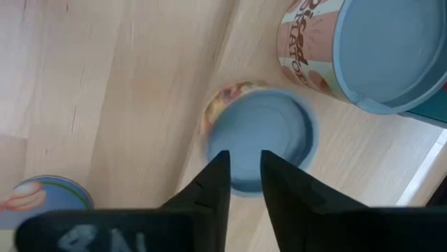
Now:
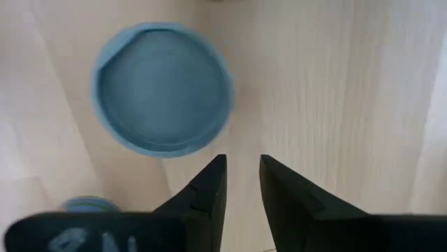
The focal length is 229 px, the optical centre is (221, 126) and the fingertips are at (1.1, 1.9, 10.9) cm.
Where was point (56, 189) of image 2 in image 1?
[40, 161]
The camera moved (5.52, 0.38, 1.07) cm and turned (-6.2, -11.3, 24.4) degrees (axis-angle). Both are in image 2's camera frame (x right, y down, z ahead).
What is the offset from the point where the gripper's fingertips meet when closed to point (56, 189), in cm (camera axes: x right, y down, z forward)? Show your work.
In image 1: (40, 161)
Lens distortion: small
With the camera's turn undone = (40, 161) rotated by (6.2, 11.3, -24.4) degrees = (127, 187)
Disparity in x = 127 - 56 = 71 px
Pixels from centre = 127 - 221 = -94 px
Depth = (focal length * move right - pixels from centre * move ahead) / disparity = (229 * 5.52 - (-94) * 1.07) / 71 = (1264.08 - (-100.58)) / 71 = 1364.66 / 71 = 19.2 cm
Right of the camera ~ -14.0 cm
Down from the camera ~ 5.3 cm
From the fingertips = (right, down, depth) - fingertips = (-14.0, 5.3, 19.2) - (1.1, 1.9, 10.9) = (-15.1, 3.4, 8.3) cm
Would the fingertips close on that exact spot? no
